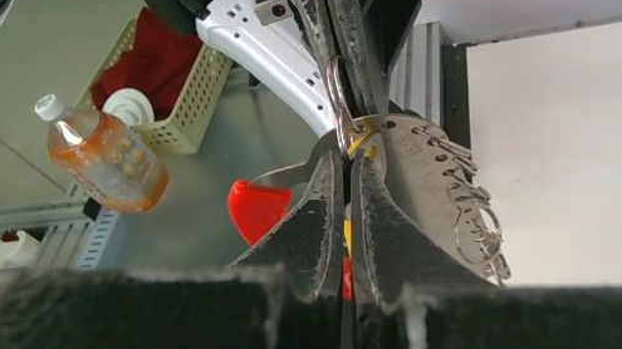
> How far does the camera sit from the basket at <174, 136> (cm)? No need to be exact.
77
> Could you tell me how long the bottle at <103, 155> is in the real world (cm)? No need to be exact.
20
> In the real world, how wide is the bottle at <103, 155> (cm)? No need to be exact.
9
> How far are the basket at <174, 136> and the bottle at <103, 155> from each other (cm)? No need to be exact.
11
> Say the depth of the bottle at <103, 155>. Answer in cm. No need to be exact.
67
